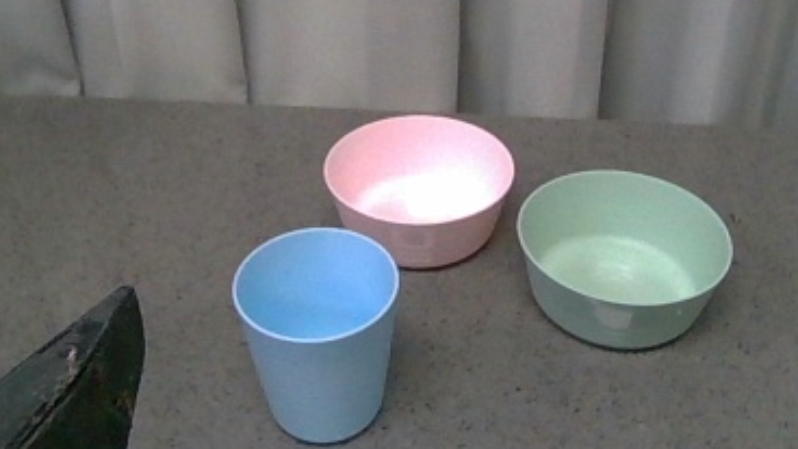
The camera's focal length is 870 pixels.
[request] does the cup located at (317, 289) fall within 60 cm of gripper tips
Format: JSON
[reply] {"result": true}
